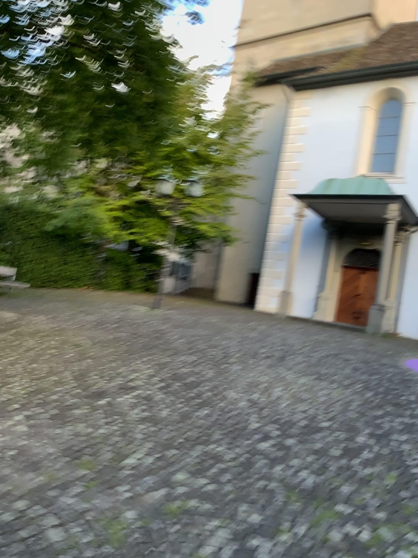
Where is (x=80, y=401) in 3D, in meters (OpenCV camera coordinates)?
(-1.16, 1.17, 4.21)

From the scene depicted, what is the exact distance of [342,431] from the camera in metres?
4.10

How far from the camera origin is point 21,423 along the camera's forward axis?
11.7 feet

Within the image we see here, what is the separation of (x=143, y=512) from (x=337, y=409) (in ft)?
9.49

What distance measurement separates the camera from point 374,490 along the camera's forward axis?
2.97m

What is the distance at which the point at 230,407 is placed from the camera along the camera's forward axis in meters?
4.53

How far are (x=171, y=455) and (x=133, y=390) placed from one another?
5.38 ft

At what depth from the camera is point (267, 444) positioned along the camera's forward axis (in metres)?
3.60

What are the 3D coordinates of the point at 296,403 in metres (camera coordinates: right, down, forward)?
(0.93, 1.38, 4.90)

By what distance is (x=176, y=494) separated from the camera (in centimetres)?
266

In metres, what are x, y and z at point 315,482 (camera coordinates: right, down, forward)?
(0.70, 1.36, 3.01)

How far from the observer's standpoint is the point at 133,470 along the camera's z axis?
9.56 ft

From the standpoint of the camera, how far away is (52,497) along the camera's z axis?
8.21ft

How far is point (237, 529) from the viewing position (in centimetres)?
238
